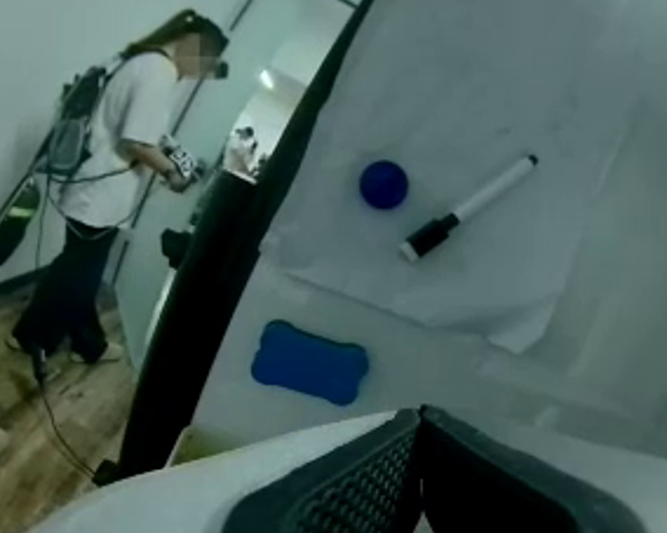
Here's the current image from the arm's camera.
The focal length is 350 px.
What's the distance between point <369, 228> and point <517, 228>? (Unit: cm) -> Straight line: 10.5cm.
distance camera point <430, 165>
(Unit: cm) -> It's about 21.1cm away.
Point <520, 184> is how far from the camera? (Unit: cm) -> The depth is 21.7cm.
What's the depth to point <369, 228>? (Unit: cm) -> Around 21.8cm.
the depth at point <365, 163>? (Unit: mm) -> 208mm from the camera.
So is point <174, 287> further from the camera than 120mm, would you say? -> Yes.
